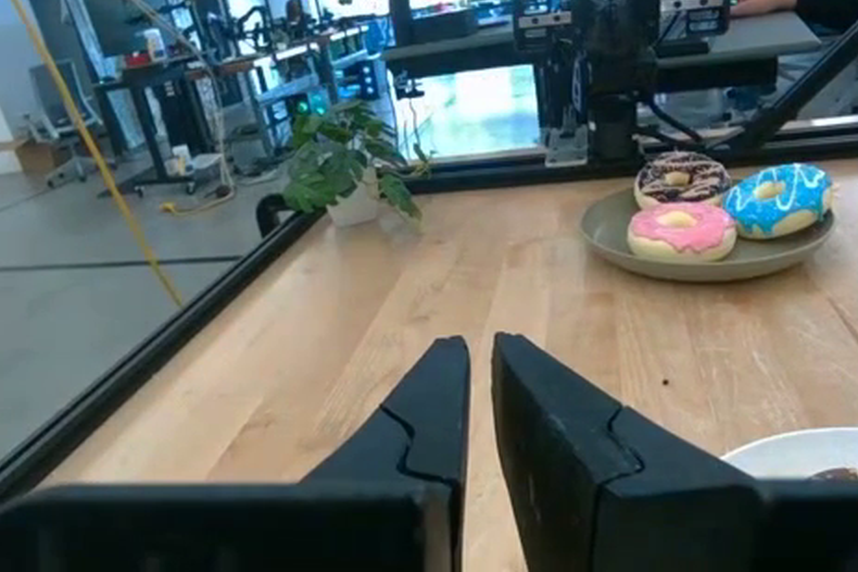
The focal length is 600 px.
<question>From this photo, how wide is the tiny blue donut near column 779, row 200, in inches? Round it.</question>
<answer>The true width of the tiny blue donut near column 779, row 200 is 3 in.</answer>
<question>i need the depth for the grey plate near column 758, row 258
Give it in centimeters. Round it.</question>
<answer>The grey plate near column 758, row 258 appears at a camera distance of 42 cm.</answer>
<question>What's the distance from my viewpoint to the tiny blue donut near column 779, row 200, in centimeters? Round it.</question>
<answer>The estimated depth of the tiny blue donut near column 779, row 200 from the camera is 46 cm.</answer>
